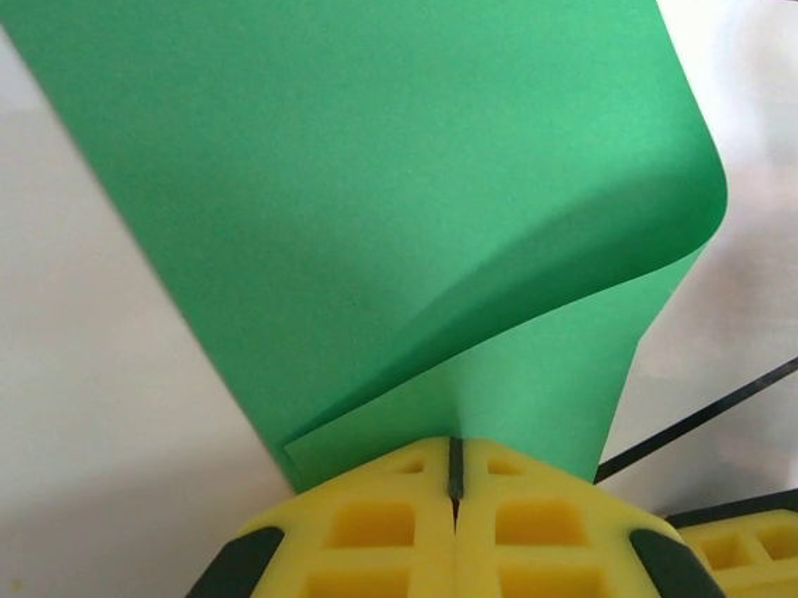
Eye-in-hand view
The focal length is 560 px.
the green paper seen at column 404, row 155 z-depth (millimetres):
85
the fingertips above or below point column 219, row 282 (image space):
below
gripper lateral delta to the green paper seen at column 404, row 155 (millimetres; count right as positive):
-8
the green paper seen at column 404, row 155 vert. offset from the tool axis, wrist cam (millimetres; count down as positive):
-49
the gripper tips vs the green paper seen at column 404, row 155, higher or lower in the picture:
lower
